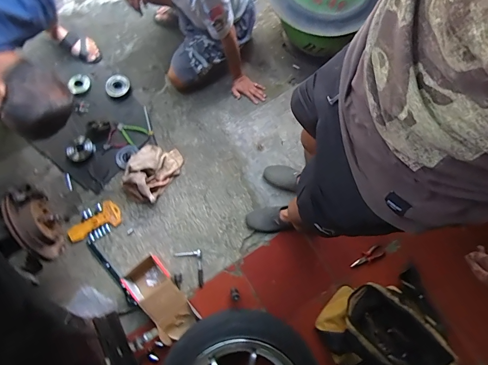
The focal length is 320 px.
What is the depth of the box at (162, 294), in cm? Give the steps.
Edges: (136, 265), (183, 333)
True size across the line of sight ≈ 31.8 cm
Size in the image = sqrt((183 - 136)^2 + (333 - 265)^2) = 83 px
Depth = focal length * true size / size in the image = 320 * 31.8 / 83 = 122.6 cm
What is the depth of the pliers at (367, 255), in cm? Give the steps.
Edges: (349, 265), (384, 249)
True size across the line of sight ≈ 16.3 cm
Size in the image = sqrt((384 - 349)^2 + (265 - 249)^2) = 38 px
Depth = focal length * true size / size in the image = 320 * 16.3 / 38 = 137.3 cm
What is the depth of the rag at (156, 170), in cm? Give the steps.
Edges: (176, 148), (134, 198)
True size across the line of sight ≈ 27.9 cm
Size in the image = sqrt((176 - 134)^2 + (198 - 148)^2) = 65 px
Depth = focal length * true size / size in the image = 320 * 27.9 / 65 = 137.4 cm
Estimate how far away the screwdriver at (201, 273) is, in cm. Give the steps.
Edges: (199, 258), (201, 288)
True size across the line of sight ≈ 12.3 cm
Size in the image = sqrt((201 - 199)^2 + (288 - 258)^2) = 30 px
Depth = focal length * true size / size in the image = 320 * 12.3 / 30 = 131.2 cm
